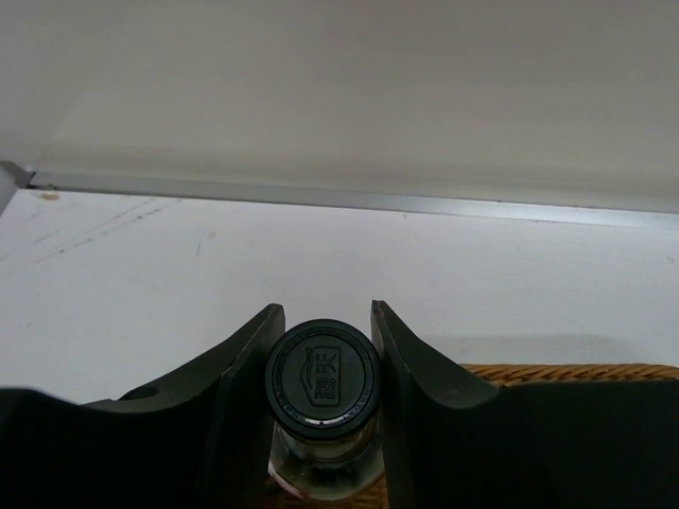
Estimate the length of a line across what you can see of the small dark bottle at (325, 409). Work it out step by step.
Physical size ≈ 2.5 cm
Edges: (273, 412), (377, 408)
Size in the image = sqrt((377 - 273)^2 + (412 - 408)^2) = 104 px
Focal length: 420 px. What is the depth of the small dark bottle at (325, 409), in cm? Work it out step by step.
Distance = focal length * physical size / size in the image = 420 * 2.5 / 104 = 10.1 cm
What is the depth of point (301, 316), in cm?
40.8
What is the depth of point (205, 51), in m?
0.345
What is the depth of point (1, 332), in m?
0.449
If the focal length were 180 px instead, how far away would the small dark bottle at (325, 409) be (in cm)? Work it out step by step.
Distance = focal length * physical size / size in the image = 180 * 2.5 / 104 = 4.3 cm
